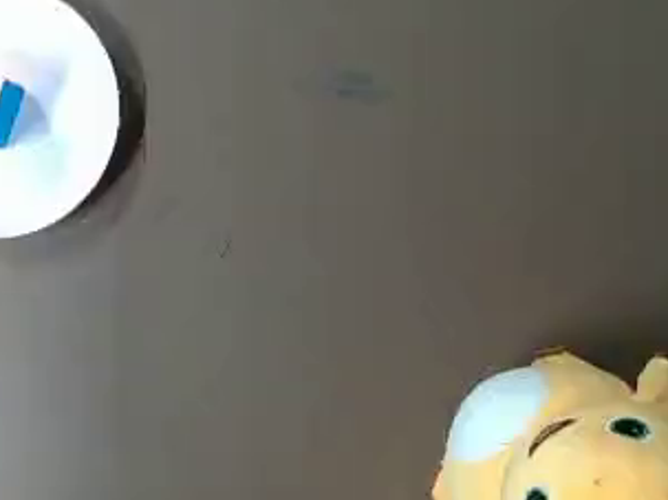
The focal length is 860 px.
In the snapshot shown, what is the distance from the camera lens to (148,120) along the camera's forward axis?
0.622 m

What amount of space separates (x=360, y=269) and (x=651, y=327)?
215 mm

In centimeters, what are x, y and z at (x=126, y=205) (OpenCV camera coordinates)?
(-15.3, -3.2, 62.0)

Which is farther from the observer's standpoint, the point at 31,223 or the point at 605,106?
the point at 605,106

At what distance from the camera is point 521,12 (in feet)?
2.106

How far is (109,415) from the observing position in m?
0.617

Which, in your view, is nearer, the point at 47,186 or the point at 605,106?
the point at 47,186

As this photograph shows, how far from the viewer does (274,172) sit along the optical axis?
2.060 feet

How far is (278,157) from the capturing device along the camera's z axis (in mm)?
628

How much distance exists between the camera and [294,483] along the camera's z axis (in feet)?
2.051

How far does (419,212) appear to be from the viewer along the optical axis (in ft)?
2.082

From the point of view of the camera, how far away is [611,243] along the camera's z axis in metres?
0.644

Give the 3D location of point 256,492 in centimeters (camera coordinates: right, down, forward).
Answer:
(-5.8, 18.1, 62.3)

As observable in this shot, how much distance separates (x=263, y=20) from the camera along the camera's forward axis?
629 mm

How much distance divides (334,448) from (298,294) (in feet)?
0.385

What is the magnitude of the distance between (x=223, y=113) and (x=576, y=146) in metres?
0.255

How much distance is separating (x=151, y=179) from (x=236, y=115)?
78mm

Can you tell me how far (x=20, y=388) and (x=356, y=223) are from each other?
278 millimetres

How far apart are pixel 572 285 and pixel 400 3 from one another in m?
0.238

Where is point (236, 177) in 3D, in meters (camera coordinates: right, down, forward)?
(-0.072, -0.053, 0.626)
